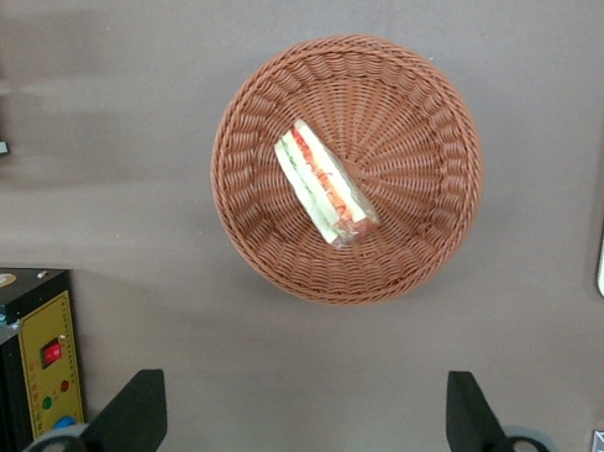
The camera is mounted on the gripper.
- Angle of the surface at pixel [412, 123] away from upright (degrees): 86°
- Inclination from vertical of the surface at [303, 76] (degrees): 32°
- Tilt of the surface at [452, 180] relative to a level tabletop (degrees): 60°
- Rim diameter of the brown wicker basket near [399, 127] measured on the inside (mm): 275 mm
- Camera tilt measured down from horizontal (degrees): 75°
